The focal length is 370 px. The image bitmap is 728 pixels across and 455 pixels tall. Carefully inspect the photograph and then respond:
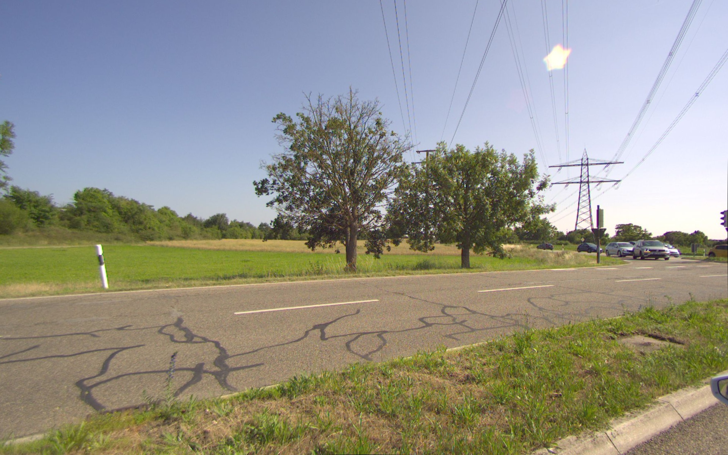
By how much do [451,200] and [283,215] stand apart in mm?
7901

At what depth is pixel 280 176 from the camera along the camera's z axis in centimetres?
1466

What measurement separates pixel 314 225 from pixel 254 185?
2.99 m

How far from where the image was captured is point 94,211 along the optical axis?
2573 inches

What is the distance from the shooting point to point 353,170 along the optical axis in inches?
572

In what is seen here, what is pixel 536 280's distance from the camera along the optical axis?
1126cm

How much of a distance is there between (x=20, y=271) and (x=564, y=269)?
76.5 ft

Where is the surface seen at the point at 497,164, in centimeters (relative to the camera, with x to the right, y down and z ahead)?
(562, -273, 1609)

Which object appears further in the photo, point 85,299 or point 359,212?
point 359,212

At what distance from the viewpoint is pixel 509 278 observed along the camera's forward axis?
37.9 feet

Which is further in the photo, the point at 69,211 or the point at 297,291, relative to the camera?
the point at 69,211

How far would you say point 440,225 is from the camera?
15.4m

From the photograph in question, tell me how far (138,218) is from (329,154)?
7824 cm

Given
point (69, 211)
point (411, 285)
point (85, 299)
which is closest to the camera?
point (85, 299)

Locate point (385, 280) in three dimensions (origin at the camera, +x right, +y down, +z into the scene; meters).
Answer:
(0.55, 1.37, 10.71)

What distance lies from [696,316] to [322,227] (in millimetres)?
12795

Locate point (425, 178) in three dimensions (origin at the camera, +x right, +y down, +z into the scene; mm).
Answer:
(3126, -2641, 19914)

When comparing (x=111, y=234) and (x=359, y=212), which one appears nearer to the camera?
(x=359, y=212)

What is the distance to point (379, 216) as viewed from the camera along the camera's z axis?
52.0 ft

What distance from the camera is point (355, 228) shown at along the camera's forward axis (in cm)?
1570

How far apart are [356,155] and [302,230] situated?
3969 mm

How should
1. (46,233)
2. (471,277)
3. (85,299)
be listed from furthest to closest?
(46,233), (471,277), (85,299)

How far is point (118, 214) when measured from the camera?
7108cm
